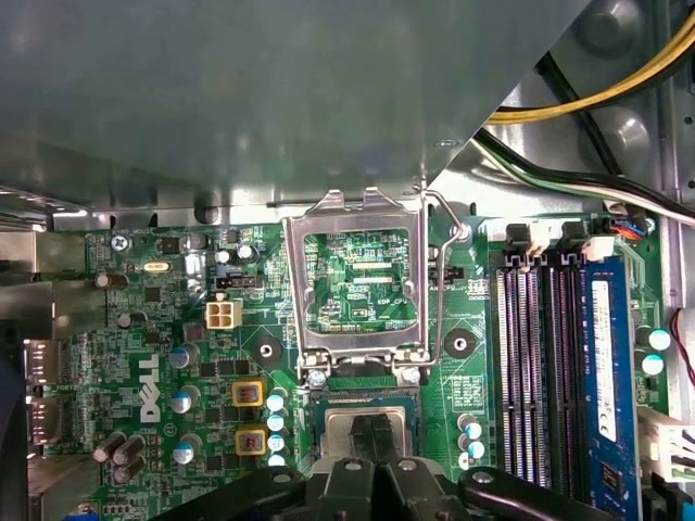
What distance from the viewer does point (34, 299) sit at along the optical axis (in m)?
0.138

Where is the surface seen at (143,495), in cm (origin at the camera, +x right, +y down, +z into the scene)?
(-8.0, 9.0, 16.7)

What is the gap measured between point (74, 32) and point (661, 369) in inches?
8.07

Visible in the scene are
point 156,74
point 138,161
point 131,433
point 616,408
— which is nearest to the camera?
point 156,74

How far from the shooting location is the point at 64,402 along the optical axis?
0.165 metres

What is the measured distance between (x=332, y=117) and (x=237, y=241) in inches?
3.79

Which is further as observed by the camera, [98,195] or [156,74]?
[98,195]

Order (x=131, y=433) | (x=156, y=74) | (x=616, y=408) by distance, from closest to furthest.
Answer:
(x=156, y=74), (x=616, y=408), (x=131, y=433)

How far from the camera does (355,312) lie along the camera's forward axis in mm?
169

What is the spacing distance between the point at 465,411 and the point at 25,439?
144 mm

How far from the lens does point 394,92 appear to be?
0.238ft

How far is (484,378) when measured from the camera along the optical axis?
6.61 inches

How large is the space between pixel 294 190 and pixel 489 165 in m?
0.083

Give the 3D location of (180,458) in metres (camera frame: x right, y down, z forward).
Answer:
(-0.062, 0.072, 0.159)

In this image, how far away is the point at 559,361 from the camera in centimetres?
16.1

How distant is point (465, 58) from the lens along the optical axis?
0.202 ft

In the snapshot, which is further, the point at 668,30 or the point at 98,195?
the point at 668,30

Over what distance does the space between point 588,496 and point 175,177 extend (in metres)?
0.183

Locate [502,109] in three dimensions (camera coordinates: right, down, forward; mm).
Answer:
(52, -53, 143)

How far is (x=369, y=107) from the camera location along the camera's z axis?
0.079 m

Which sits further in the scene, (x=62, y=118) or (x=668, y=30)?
(x=668, y=30)

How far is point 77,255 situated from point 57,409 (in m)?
0.060

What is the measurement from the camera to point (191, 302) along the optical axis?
0.554ft
